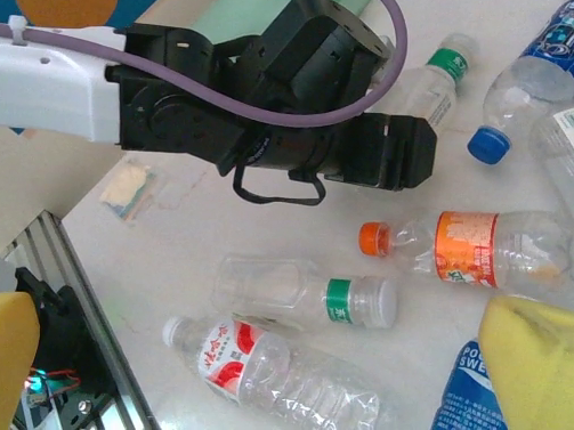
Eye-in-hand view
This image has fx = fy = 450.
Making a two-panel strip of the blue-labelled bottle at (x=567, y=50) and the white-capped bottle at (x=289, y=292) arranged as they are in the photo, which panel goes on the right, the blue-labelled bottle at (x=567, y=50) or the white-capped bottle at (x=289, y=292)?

the blue-labelled bottle

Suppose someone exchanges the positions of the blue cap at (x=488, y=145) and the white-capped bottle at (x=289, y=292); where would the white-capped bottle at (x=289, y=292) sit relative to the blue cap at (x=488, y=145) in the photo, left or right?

right

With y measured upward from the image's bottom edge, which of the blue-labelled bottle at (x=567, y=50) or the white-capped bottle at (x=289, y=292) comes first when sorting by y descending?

the blue-labelled bottle

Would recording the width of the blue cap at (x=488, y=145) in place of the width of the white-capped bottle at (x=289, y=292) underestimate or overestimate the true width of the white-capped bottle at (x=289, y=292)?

underestimate

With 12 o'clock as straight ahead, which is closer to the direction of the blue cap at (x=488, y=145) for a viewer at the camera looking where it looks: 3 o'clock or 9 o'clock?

3 o'clock

